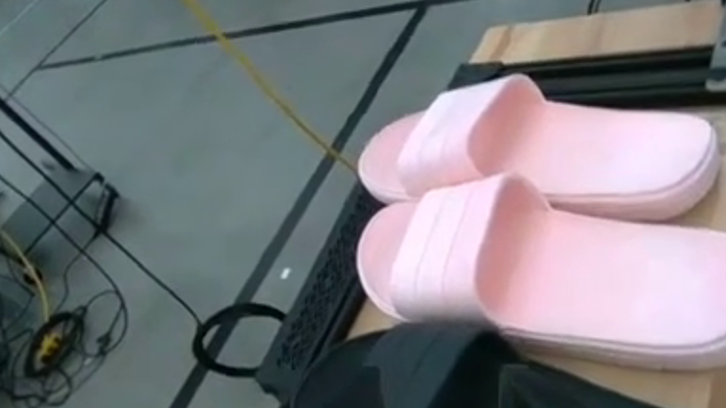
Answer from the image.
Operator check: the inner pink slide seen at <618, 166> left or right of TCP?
right
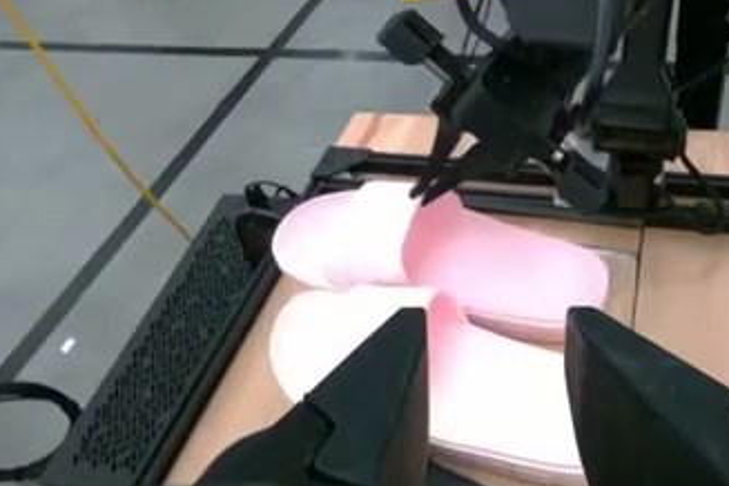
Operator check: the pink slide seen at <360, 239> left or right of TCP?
left
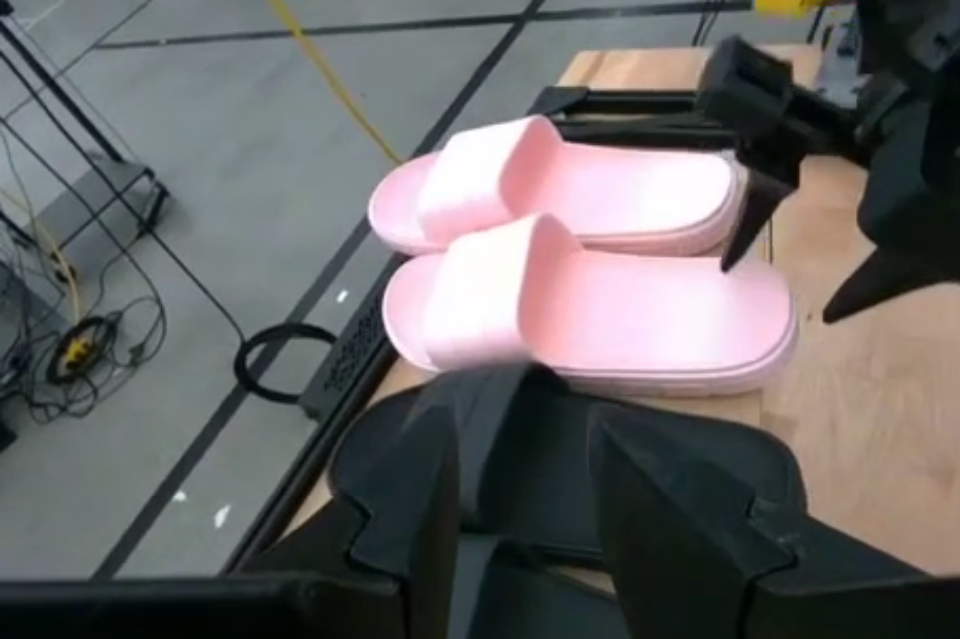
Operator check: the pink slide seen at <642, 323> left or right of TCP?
right
